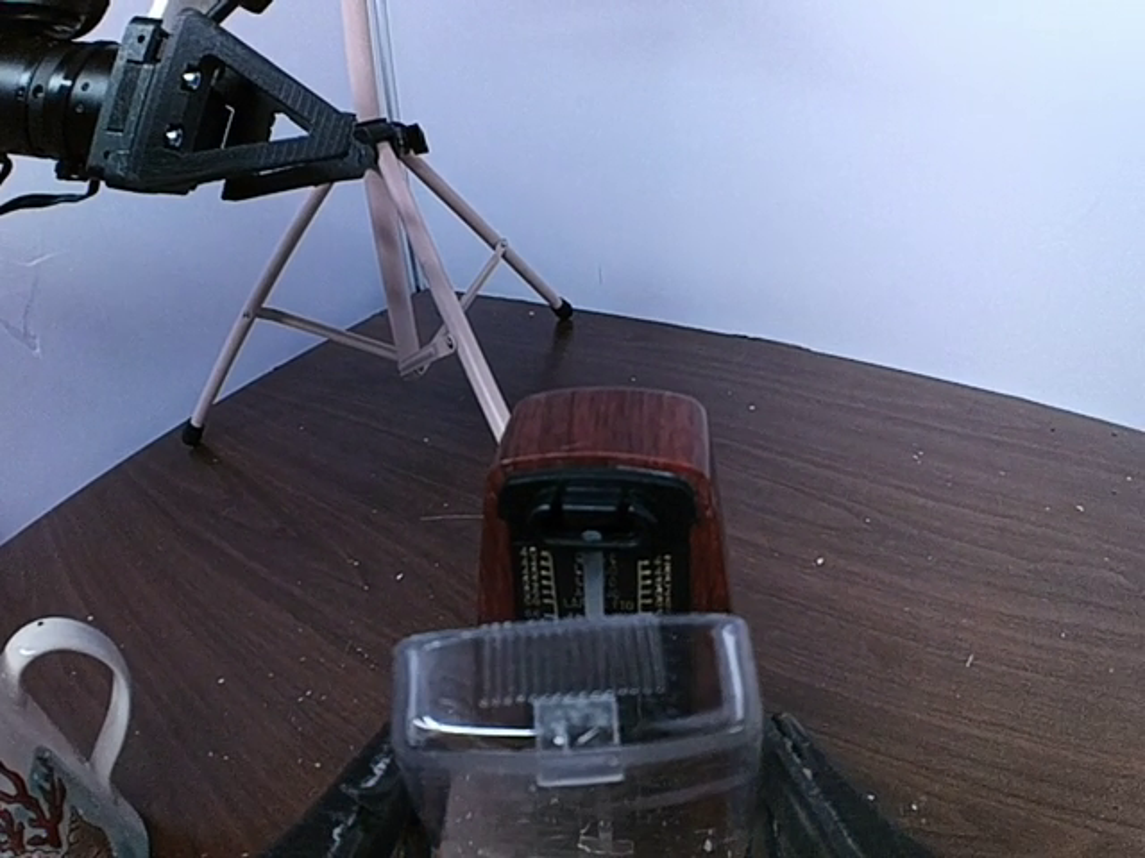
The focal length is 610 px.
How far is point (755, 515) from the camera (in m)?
0.38
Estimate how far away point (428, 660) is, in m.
0.07
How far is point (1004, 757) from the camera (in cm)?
20.7
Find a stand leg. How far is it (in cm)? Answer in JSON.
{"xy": [192, 429], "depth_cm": 48.6}
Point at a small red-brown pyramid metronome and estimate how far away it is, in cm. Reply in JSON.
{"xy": [602, 499], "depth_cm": 9.8}
